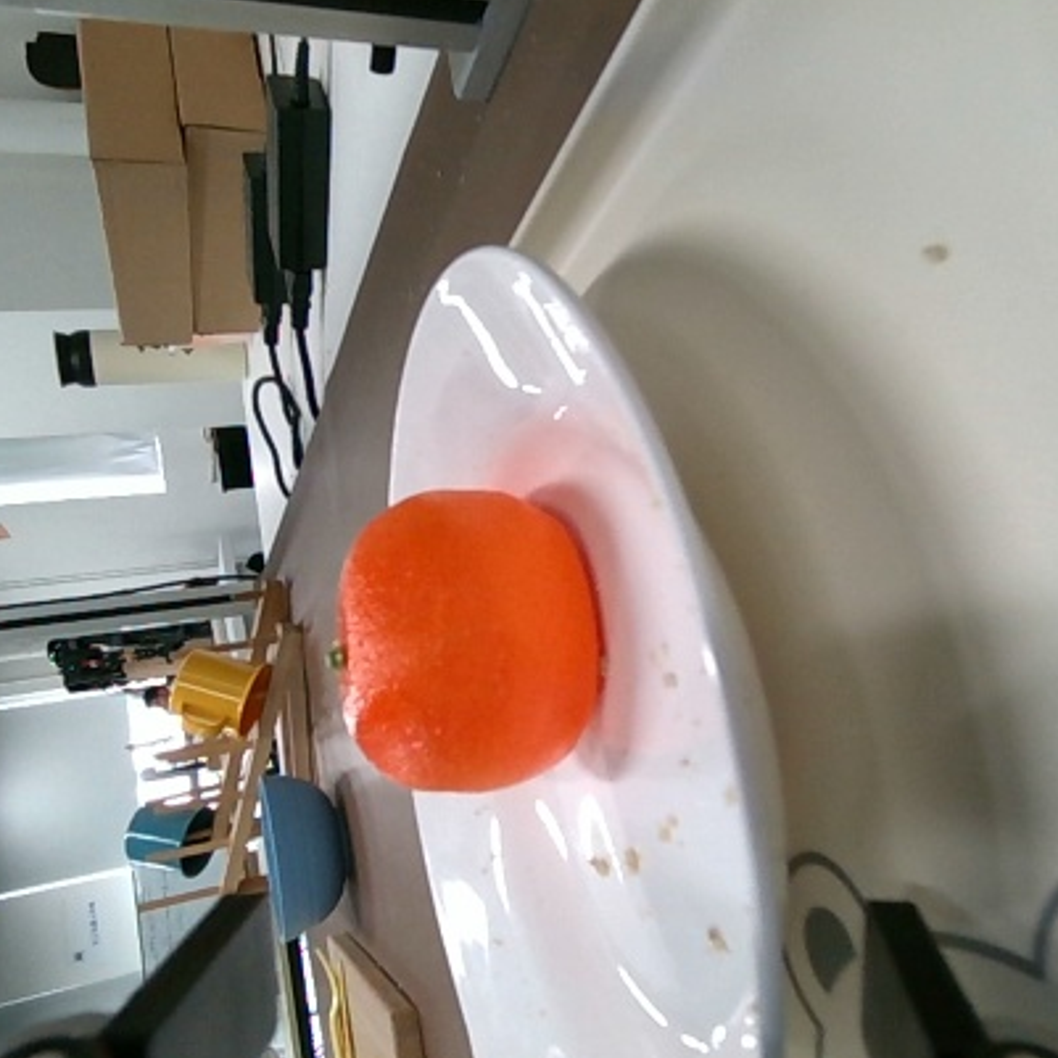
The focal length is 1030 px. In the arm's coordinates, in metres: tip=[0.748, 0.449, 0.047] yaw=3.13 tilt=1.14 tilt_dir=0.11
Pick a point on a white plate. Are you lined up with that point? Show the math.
White plate: at (608, 890)
Spot straight below the gripper: (793, 866)
Gap right in the image ≈ -0.065 m
Gap up in the image ≈ -0.038 m
Image right, in the arm's axes = (cos(yaw), sin(yaw)) = (cos(3.13), sin(3.13)) = (-1.000, 0.012)
Image up, in the arm's axes = (-sin(yaw), cos(yaw)) = (-0.012, -1.000)
Move = gap right × image right + gap up × image up = -0.065 × (-1.000, 0.012) + (-0.038) × (-0.012, -1.000) = (0.065, 0.037) m
Target = tip + move = (0.748, 0.449) + (0.065, 0.037) = (0.813, 0.486) m
Distance to move = √(0.065² + 0.037²) = 0.075 m
Lined up (within 0.02 m)? 0.075 ≥ 0.02, so no
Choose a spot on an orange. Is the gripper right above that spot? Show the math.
Orange: at (468, 621)
Spot straight below the gripper: (793, 866)
Gap right in the image ≈ -0.057 m
Gap up in the image ≈ 0.035 m
Image right, in the arm's axes = (cos(yaw), sin(yaw)) = (cos(3.13), sin(3.13)) = (-1.000, 0.012)
Image up, in the arm's axes = (-sin(yaw), cos(yaw)) = (-0.012, -1.000)
Move = gap right × image right + gap up × image up = -0.057 × (-1.000, 0.012) + 0.035 × (-0.012, -1.000) = (0.057, -0.036) m
Target = tip + move = (0.748, 0.449) + (0.057, -0.036) = (0.805, 0.413) m
Distance to move = √(0.057² + (-0.036)²) = 0.067 m
Lined up (within 0.02 m)? 0.067 ≥ 0.02, so no
